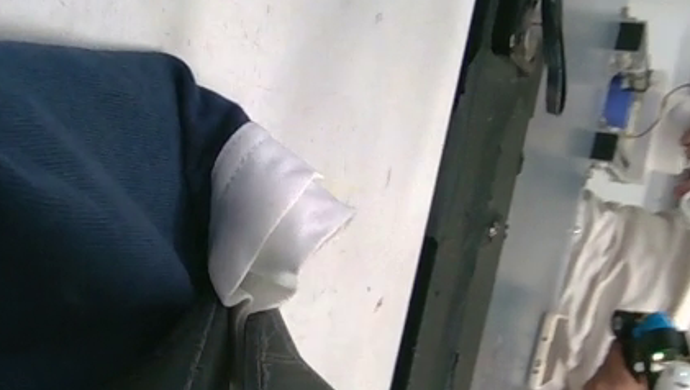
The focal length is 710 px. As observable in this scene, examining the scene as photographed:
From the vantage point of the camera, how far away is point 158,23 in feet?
0.410

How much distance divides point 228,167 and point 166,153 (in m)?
0.015

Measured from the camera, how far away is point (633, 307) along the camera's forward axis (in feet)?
3.524

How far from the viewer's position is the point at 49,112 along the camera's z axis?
9.3 cm

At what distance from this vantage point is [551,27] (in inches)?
16.22

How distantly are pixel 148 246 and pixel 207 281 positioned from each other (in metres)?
0.031

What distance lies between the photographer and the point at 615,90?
861 mm

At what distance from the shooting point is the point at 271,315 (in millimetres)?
126

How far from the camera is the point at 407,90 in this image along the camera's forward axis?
0.249m

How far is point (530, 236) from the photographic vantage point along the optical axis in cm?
54.7

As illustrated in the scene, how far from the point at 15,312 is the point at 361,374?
0.192 m

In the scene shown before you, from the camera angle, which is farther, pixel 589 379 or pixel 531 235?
pixel 589 379

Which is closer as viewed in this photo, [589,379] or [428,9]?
[428,9]

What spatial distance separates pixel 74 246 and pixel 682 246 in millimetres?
1122

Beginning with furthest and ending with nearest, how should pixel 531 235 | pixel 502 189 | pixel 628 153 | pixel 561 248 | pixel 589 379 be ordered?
pixel 589 379, pixel 628 153, pixel 561 248, pixel 531 235, pixel 502 189

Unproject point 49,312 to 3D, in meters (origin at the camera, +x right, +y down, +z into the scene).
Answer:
(-0.039, 0.015, 0.090)

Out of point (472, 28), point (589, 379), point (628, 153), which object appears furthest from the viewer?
point (589, 379)

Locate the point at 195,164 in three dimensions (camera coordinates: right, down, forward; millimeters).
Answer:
(-27, -5, 128)

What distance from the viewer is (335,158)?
0.205 m

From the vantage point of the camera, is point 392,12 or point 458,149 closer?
point 392,12

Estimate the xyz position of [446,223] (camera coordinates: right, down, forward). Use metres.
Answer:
(0.046, 0.014, 0.336)
